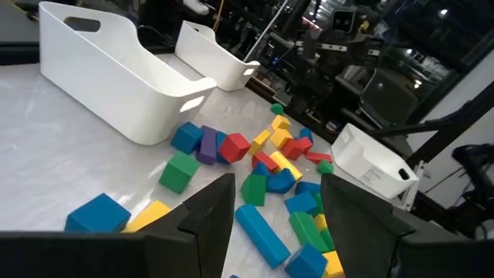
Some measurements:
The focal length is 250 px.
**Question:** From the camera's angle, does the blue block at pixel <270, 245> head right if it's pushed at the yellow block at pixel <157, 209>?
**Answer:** no

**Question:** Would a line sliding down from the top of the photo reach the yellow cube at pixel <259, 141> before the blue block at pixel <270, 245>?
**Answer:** yes

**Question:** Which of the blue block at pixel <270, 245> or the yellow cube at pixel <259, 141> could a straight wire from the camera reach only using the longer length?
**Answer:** the yellow cube

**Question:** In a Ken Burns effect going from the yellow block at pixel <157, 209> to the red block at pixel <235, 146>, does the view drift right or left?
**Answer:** right

